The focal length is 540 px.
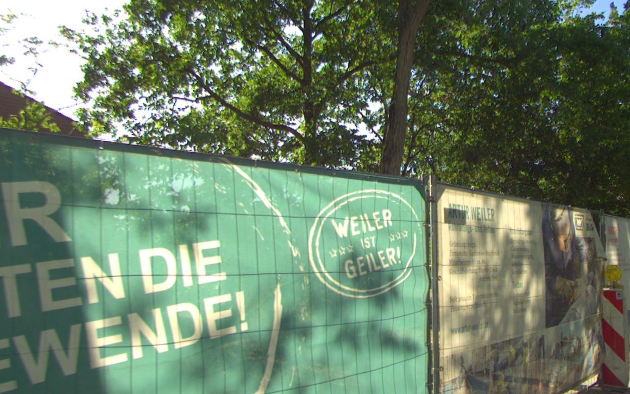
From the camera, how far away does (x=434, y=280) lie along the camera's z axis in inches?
130

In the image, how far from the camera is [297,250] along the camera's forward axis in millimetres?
2701

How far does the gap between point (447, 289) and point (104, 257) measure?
2.15 meters

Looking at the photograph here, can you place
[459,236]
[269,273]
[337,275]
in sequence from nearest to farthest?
[269,273]
[337,275]
[459,236]

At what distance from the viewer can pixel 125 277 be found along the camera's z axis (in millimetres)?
2195

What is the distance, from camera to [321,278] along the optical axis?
2768 mm

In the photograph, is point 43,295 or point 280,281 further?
point 280,281

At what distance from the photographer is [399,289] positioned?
10.2ft

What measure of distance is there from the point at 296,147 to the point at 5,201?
12283mm

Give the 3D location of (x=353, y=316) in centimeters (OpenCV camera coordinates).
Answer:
(61, 179, 829)

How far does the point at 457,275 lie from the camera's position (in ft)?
11.6

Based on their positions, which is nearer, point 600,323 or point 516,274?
point 516,274

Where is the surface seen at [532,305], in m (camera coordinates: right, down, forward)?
(1.80, 0.86, 4.33)

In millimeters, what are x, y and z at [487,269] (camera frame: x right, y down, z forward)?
(1251, 504, 3815)

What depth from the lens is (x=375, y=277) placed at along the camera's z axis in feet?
9.83

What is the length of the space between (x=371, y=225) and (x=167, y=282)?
4.03 feet

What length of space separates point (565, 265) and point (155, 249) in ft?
12.8

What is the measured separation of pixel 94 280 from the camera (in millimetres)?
2093

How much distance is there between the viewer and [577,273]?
5030mm

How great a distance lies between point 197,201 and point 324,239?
2.38 feet

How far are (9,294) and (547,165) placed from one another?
17.0m

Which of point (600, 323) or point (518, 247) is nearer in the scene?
point (518, 247)

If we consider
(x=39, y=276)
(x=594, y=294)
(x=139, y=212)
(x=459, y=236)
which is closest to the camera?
(x=39, y=276)
